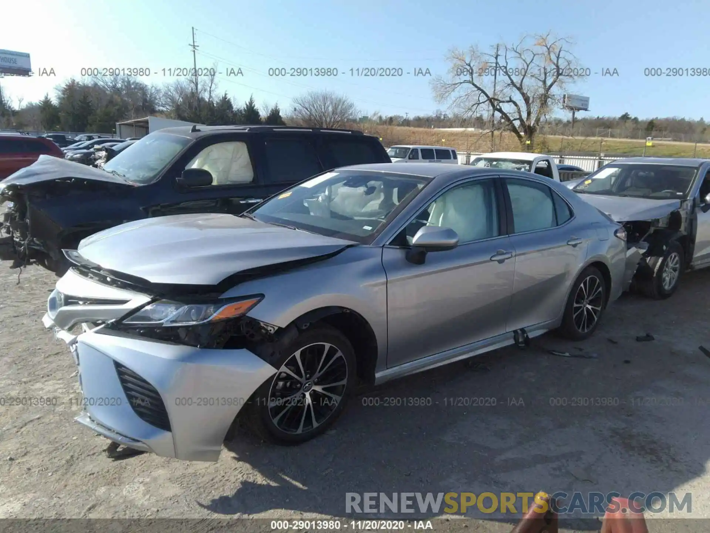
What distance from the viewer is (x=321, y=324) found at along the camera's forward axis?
3.28 metres

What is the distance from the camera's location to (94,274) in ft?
10.5

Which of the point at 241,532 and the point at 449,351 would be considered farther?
the point at 449,351

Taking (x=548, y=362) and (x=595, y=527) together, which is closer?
(x=595, y=527)

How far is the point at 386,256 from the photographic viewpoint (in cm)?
357

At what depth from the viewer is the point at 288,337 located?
3.04m

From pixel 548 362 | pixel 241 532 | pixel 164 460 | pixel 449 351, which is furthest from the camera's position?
pixel 548 362

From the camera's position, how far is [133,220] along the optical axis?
537 centimetres

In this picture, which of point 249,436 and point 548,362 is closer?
point 249,436

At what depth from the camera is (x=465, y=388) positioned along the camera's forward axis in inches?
170

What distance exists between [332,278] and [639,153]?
46.5 meters

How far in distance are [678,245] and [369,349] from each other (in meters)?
5.47

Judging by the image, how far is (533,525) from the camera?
6.25 ft

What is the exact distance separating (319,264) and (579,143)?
173 ft

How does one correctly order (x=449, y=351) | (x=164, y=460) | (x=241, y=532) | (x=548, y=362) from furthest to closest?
(x=548, y=362), (x=449, y=351), (x=164, y=460), (x=241, y=532)

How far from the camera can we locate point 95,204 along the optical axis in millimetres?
5207

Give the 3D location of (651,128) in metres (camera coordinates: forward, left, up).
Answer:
(60.78, -33.72, 15.69)

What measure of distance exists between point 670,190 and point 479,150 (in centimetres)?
3964

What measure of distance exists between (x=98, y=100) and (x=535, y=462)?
75233 mm

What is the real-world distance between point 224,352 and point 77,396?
179 cm

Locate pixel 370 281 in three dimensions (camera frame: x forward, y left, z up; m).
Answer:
(3.43, -0.10, -0.09)

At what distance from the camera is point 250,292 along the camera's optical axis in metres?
2.96

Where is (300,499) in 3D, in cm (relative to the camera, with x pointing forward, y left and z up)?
(290, 29, -127)
